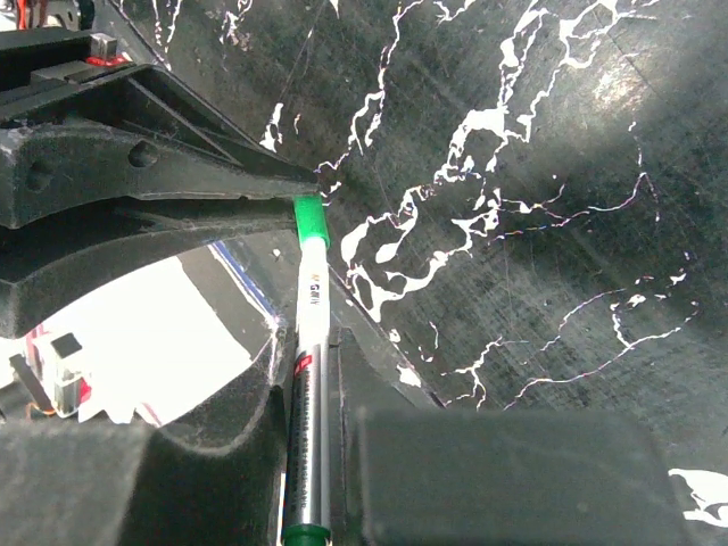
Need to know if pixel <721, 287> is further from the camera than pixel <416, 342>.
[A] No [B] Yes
A
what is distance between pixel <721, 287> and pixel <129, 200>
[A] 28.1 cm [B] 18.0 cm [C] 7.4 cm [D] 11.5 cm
B
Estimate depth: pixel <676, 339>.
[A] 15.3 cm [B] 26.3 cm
A
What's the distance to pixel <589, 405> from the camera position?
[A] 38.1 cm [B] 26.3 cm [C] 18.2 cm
C
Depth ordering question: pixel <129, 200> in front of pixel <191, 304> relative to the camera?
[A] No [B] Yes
B
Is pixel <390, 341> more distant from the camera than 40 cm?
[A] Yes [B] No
B
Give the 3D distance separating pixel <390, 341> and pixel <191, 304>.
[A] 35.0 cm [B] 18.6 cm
B
